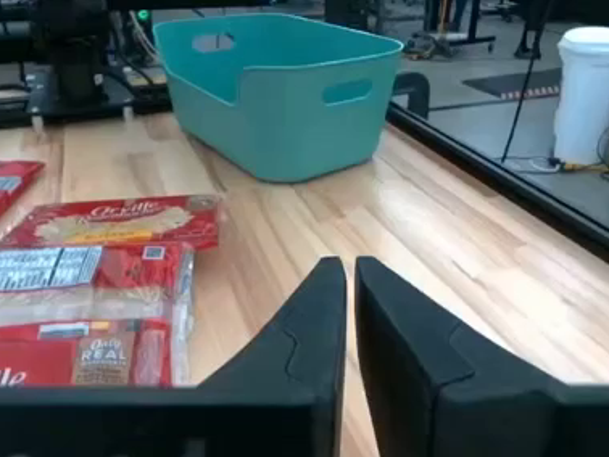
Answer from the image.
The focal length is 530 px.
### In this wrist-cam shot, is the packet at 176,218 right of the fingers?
no

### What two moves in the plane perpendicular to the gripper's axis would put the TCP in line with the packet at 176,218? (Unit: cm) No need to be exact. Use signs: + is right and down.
-11, 11

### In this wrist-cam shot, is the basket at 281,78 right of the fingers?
no

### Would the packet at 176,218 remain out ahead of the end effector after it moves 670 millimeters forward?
no

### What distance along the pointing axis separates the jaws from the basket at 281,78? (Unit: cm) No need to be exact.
35

